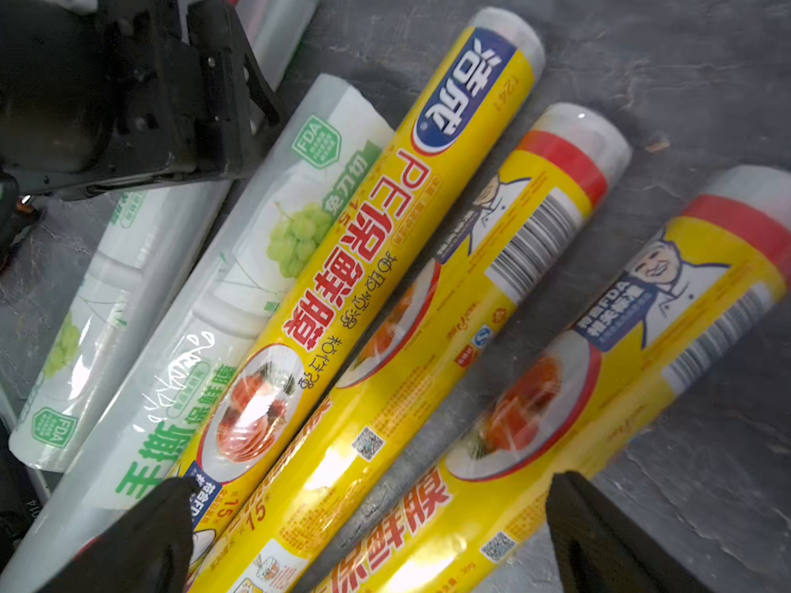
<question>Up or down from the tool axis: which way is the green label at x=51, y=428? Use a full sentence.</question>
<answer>To aim directly at the green label at x=51, y=428, the end effector must shift, in its own frame, down.</answer>
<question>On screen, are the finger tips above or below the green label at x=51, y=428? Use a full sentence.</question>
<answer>The finger tips appear below the green label at x=51, y=428 in the image.</answer>
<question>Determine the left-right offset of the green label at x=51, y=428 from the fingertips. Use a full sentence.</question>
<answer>Centering the tool tip on the green label at x=51, y=428 calls for a sideways translation of 176 mm to the left.</answer>
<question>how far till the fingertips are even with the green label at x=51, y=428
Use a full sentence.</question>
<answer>Counting only the direction the gripper points, the green label at x=51, y=428 is ahead of the jaw tips by 94 mm.</answer>
